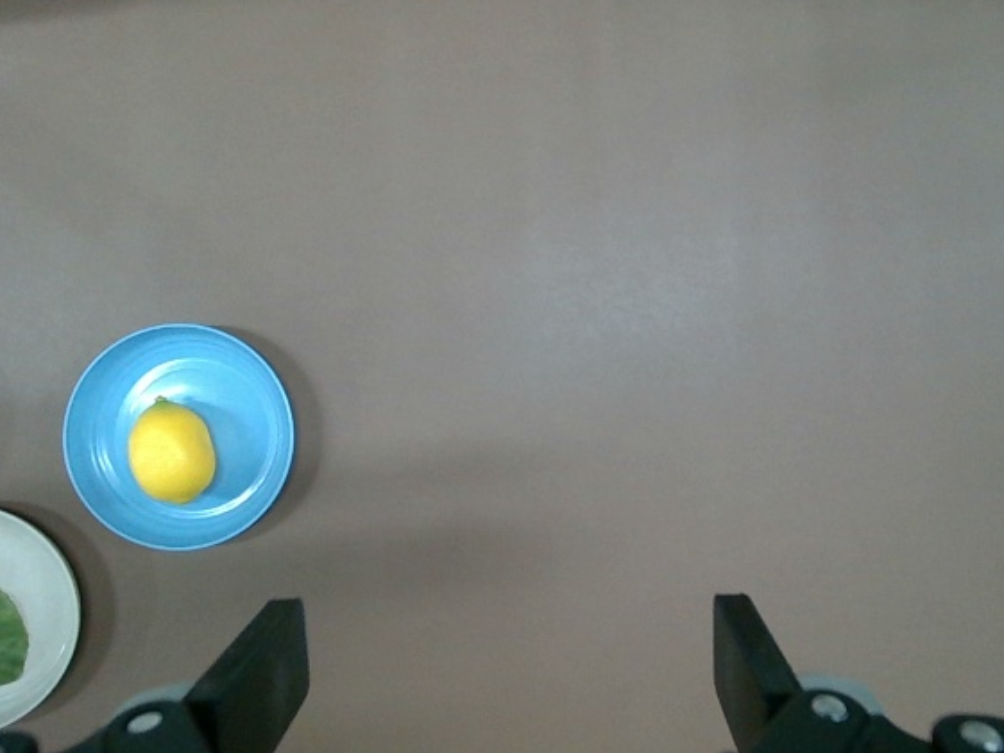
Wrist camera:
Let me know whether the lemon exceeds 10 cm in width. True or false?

false

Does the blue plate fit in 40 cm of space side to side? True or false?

true

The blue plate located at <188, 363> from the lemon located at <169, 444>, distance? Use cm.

8.5 cm

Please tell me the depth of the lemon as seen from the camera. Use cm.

56.4 cm

